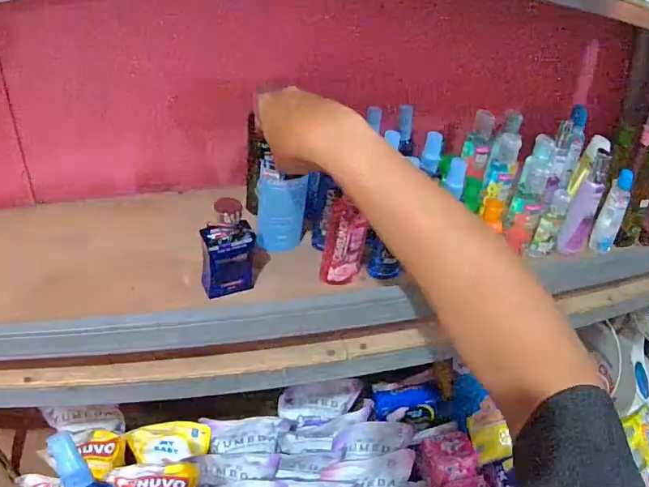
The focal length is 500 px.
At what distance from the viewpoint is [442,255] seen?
0.335 m

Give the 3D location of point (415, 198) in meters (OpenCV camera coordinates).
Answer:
(0.065, -0.030, 0.344)

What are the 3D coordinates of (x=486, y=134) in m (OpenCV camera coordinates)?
(0.233, -0.147, 0.661)

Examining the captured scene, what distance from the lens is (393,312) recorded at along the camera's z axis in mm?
442

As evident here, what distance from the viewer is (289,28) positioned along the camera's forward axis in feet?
1.892

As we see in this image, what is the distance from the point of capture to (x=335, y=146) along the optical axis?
363 millimetres

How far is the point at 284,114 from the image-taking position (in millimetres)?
398

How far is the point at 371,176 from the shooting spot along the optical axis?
353 mm

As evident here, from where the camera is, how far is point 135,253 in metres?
0.512

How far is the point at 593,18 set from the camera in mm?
682

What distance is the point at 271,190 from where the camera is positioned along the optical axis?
53.4cm
